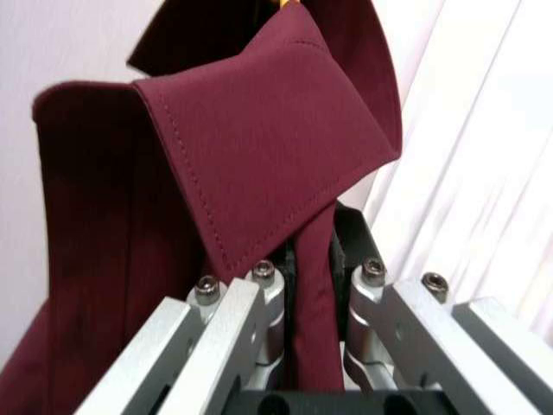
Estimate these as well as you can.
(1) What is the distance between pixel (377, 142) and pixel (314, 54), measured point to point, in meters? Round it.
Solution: 0.04 meters
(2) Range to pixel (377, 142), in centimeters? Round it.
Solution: 12 centimeters
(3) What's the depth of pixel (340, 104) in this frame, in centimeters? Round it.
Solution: 12 centimeters
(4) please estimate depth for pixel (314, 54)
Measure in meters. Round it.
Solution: 0.12 meters
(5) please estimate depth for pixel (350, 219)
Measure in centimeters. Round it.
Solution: 12 centimeters
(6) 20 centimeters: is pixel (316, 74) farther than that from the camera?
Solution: no
